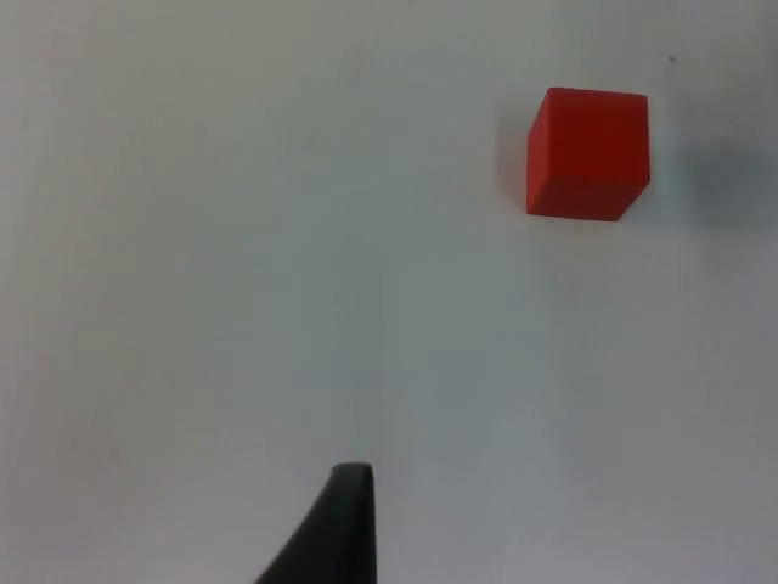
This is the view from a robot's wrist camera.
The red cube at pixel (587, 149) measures 6 cm across.
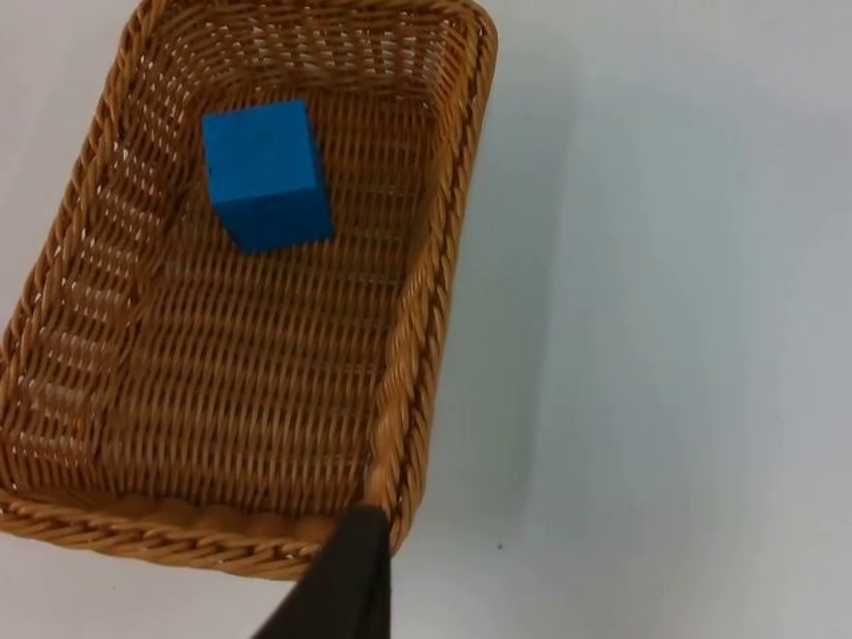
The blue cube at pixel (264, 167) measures 5 cm across.
